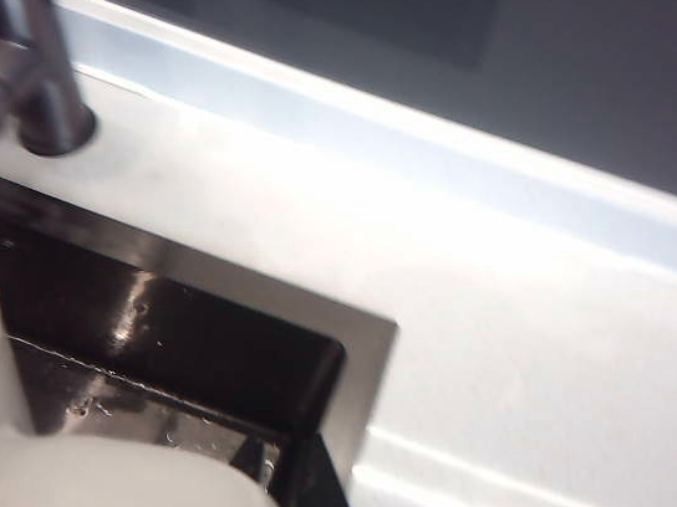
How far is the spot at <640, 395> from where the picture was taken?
approx. 33 centimetres

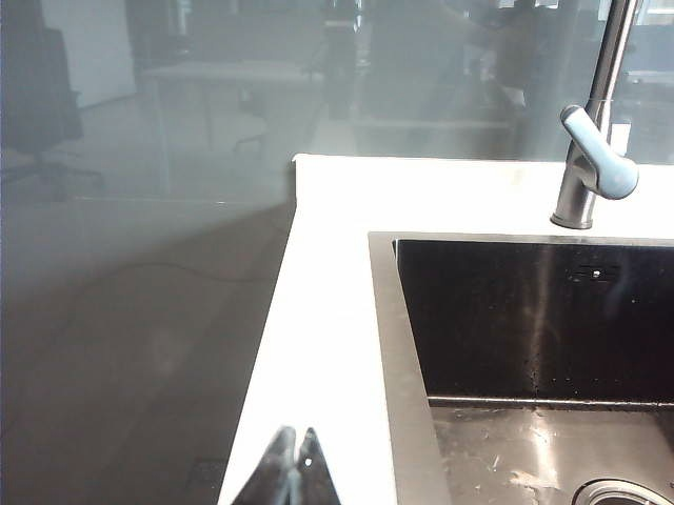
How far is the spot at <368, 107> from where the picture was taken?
approx. 58 centimetres

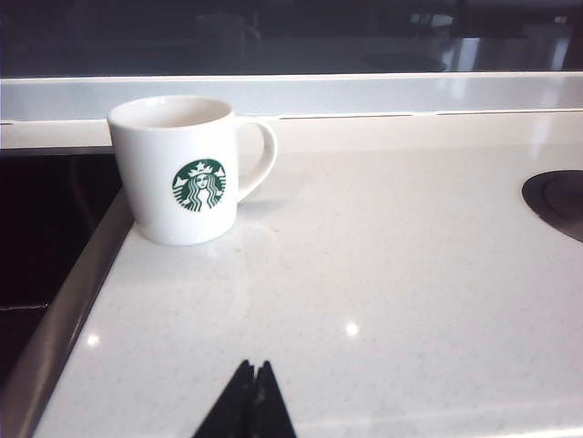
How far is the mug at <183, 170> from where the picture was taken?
approx. 27 centimetres

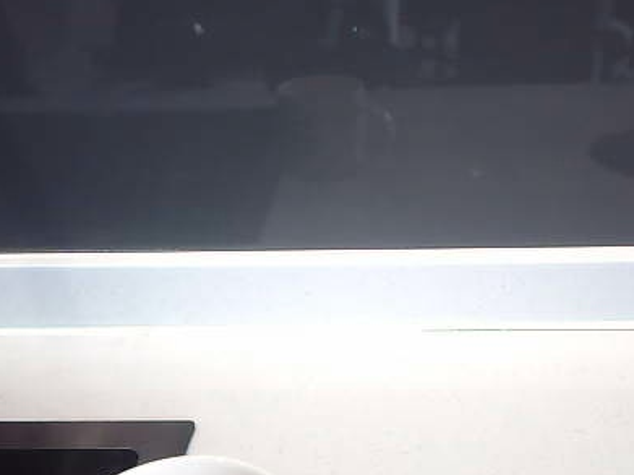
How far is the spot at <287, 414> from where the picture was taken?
approx. 44 centimetres

